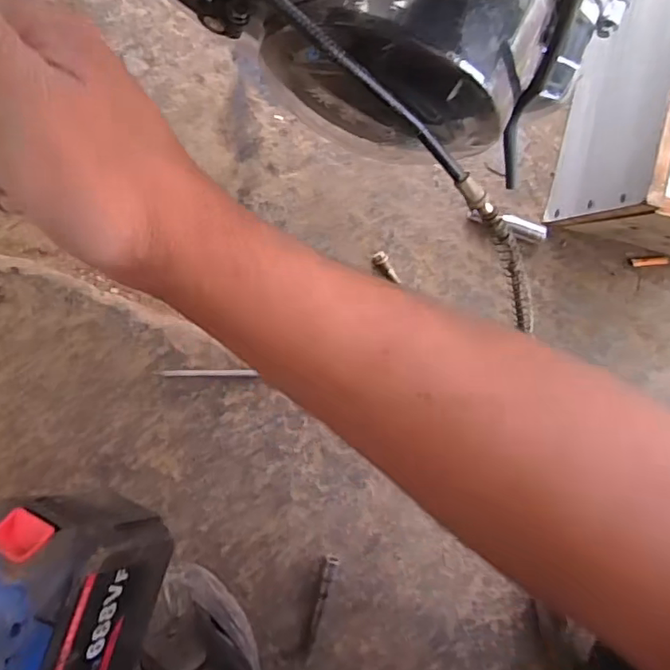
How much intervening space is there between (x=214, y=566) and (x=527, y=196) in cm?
48.4

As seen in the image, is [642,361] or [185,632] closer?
[185,632]

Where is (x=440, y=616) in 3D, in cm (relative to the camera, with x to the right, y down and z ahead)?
(9.8, 25.7, 56.8)

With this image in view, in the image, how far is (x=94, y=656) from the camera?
0.325 m

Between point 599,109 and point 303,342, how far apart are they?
48.7 centimetres

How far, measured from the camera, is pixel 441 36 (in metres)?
0.248

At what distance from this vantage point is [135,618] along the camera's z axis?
1.150 feet

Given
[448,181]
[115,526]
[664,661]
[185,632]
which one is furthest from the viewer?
[448,181]

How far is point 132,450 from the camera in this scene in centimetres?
53.4

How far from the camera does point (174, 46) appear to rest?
537 mm

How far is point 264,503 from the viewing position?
55.7 cm

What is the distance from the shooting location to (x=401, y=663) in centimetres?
57.6

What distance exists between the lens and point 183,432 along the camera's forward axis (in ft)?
1.782

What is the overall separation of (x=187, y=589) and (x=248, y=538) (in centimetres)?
6.8

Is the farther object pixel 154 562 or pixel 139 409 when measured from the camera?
pixel 139 409

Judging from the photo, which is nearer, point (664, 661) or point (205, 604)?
point (664, 661)

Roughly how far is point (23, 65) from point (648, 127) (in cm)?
46.6

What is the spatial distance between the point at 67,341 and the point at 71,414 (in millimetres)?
68

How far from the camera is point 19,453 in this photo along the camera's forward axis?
528 mm

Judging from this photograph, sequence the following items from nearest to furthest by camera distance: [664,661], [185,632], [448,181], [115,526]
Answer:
1. [664,661]
2. [115,526]
3. [185,632]
4. [448,181]

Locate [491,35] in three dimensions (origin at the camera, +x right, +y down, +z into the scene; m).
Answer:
(0.074, -0.142, 0.252)

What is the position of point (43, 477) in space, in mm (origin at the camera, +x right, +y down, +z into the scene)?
(-270, 128, 531)

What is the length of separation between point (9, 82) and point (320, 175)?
432 millimetres
